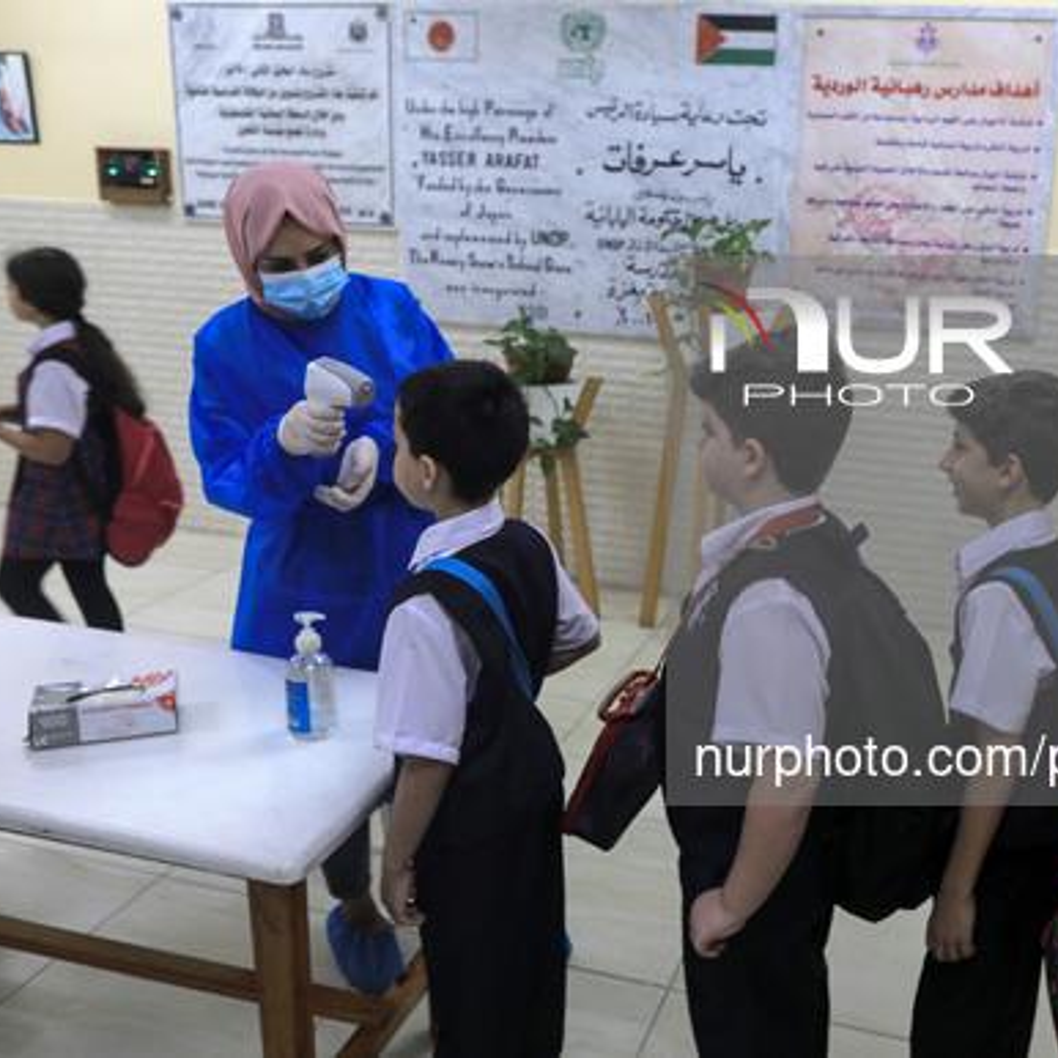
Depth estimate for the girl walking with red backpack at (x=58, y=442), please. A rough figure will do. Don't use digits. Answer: three hundred twenty-one centimetres
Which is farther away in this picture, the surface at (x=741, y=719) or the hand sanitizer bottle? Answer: the hand sanitizer bottle
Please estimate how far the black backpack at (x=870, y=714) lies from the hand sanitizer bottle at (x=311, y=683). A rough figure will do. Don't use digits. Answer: ninety-three centimetres
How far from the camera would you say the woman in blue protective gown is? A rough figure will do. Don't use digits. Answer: two hundred forty centimetres
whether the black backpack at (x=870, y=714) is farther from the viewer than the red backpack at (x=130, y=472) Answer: no
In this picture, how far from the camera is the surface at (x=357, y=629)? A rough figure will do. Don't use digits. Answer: two hundred fifty-six centimetres
